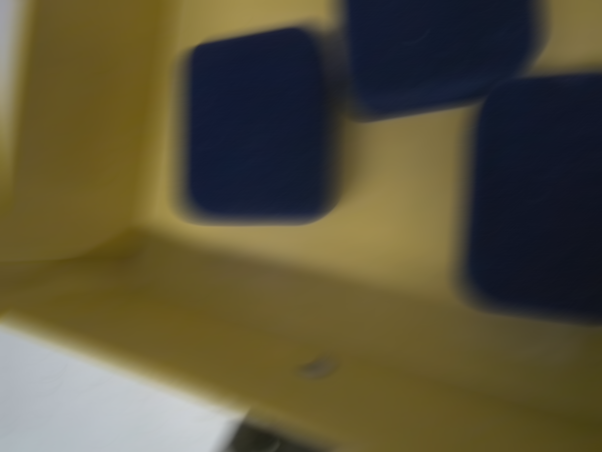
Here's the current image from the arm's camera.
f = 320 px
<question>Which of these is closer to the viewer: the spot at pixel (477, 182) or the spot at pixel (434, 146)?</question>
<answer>the spot at pixel (477, 182)</answer>
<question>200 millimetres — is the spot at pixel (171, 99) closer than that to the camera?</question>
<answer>yes</answer>
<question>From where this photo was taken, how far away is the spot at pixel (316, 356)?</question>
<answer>102 millimetres</answer>
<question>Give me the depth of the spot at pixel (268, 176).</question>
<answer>105 millimetres</answer>
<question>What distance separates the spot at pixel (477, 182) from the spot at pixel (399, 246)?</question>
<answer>31 millimetres</answer>
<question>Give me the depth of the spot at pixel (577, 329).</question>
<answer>98 millimetres</answer>
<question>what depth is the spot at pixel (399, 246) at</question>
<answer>111 millimetres</answer>
